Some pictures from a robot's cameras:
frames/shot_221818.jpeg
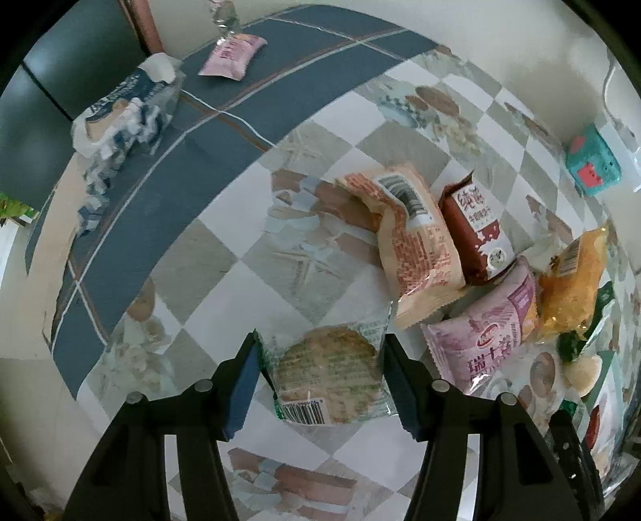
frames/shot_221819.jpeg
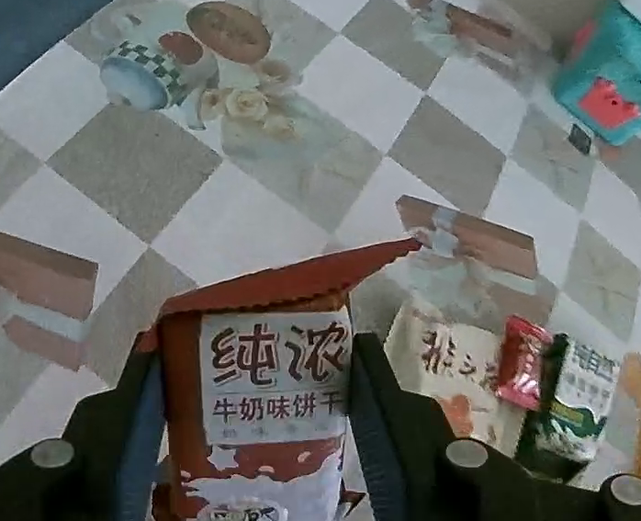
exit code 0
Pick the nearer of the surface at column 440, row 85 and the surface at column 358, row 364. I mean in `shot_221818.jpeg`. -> The surface at column 358, row 364.
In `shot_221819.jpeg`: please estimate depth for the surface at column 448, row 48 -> 14.3 inches.
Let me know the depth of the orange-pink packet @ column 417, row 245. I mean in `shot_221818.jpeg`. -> 4.8 inches.
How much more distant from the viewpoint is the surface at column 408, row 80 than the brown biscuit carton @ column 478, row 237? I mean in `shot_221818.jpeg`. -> 2.4 inches.
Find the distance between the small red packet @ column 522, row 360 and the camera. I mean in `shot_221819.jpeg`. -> 10.4 inches.
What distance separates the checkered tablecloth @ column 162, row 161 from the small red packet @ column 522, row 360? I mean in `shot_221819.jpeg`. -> 8.0 inches.
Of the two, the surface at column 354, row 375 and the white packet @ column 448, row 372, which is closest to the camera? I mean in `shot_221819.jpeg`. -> The surface at column 354, row 375.
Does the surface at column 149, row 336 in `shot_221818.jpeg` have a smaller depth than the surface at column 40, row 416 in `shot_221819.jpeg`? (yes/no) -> Yes.
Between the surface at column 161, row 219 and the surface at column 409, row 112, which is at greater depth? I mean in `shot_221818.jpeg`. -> The surface at column 409, row 112.
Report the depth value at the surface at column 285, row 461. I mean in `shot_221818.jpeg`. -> 5.2 inches.
